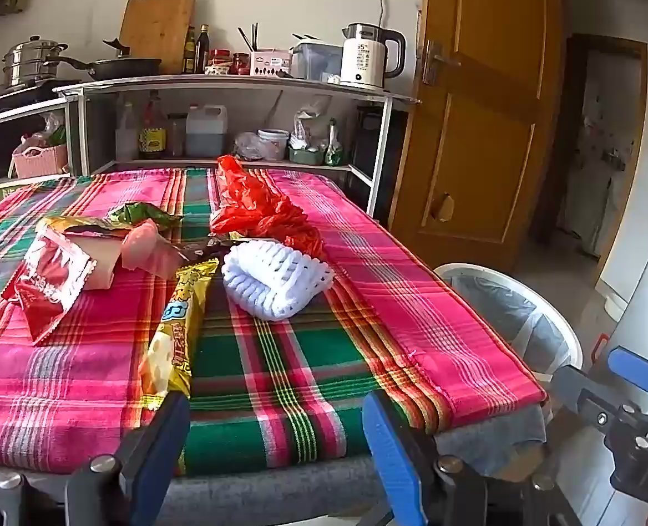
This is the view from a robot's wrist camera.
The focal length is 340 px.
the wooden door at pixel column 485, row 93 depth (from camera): 114.7 cm.
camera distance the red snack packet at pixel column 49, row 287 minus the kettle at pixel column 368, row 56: -75.5 cm.
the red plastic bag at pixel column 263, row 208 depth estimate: 29.3 cm.
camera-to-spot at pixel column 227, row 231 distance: 29.1 cm.
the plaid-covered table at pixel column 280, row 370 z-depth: 19.1 cm.
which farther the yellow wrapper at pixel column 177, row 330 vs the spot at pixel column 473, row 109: The spot at pixel column 473, row 109.
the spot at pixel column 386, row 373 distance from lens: 20.0 cm.
